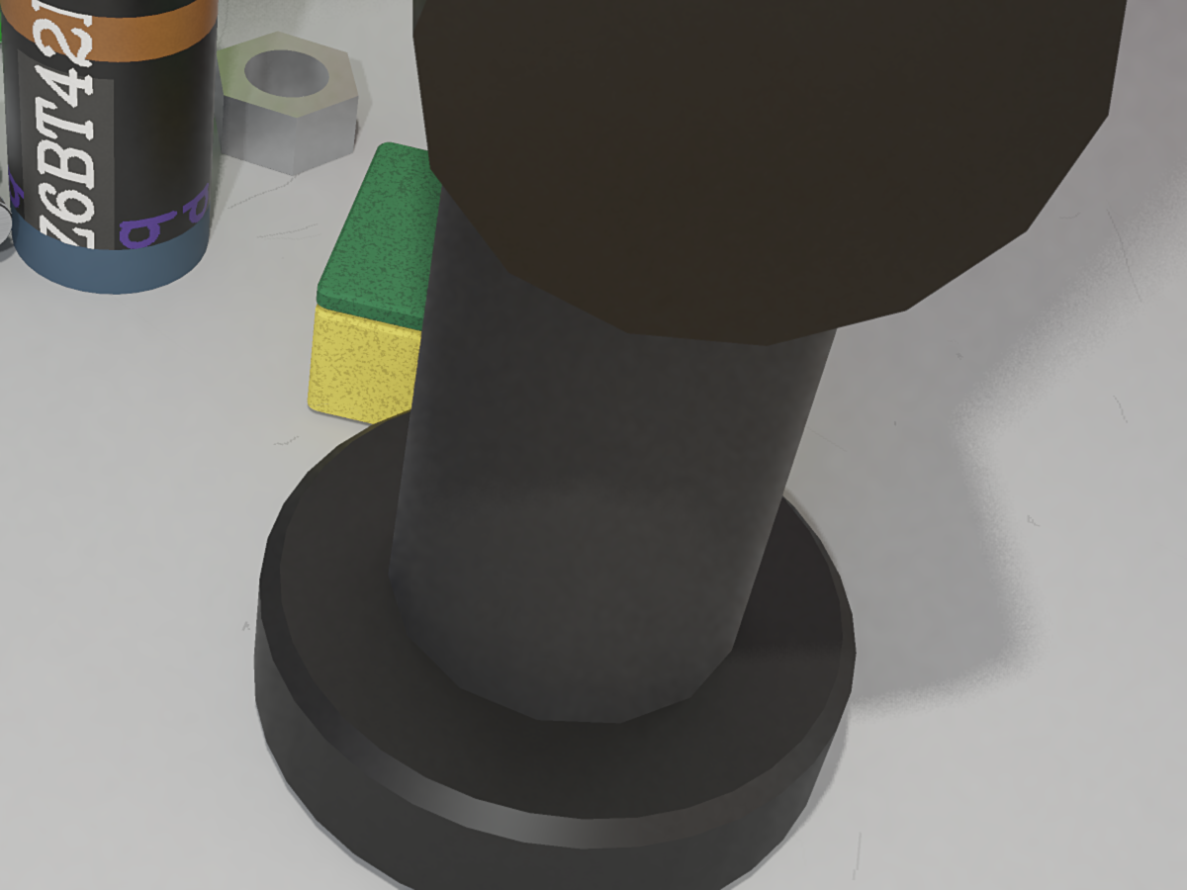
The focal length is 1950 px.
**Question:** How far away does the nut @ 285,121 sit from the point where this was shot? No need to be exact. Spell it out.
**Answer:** Fifty-five centimetres

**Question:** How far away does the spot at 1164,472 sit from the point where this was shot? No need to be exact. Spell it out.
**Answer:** Fifty-three centimetres

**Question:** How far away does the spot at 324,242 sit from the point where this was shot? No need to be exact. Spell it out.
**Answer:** Fifty-five centimetres

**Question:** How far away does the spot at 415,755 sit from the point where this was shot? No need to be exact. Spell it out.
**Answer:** Thirty-eight centimetres

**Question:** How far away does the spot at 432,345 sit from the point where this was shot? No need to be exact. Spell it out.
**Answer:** Thirty-six centimetres

